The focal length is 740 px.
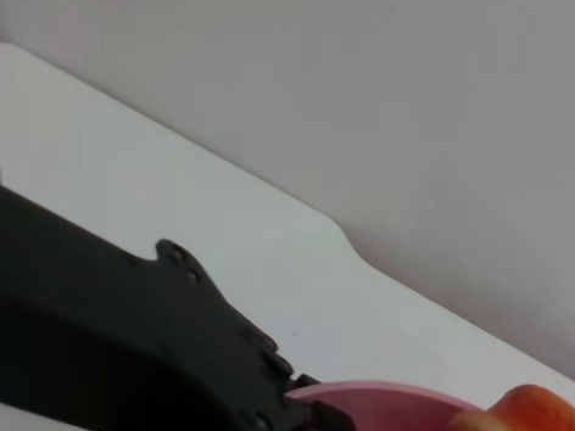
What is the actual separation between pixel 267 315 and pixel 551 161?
0.175m

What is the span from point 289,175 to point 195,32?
0.115m

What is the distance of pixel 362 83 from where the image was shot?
1.440ft

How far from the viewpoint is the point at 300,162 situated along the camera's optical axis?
498mm

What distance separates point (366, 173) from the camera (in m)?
0.467

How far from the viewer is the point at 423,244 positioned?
1.518 feet

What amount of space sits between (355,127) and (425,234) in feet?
0.263

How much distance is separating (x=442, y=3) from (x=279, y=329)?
0.195 m

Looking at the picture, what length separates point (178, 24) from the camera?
511mm

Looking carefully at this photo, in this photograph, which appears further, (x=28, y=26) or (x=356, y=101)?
(x=28, y=26)

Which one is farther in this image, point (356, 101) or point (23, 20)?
point (23, 20)

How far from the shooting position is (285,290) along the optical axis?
0.435 meters

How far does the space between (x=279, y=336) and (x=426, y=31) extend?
0.184 m

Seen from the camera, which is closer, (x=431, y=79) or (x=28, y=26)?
(x=431, y=79)

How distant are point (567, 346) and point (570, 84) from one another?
159mm

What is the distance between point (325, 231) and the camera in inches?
19.26

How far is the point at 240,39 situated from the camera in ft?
1.582

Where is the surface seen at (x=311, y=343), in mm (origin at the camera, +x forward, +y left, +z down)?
(401, -13, 70)

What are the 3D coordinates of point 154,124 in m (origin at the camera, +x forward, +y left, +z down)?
(0.569, 0.102, -0.069)

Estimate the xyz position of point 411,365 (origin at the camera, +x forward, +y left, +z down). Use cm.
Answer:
(39.7, -6.7, 8.2)

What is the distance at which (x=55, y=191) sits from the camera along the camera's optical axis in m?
0.483
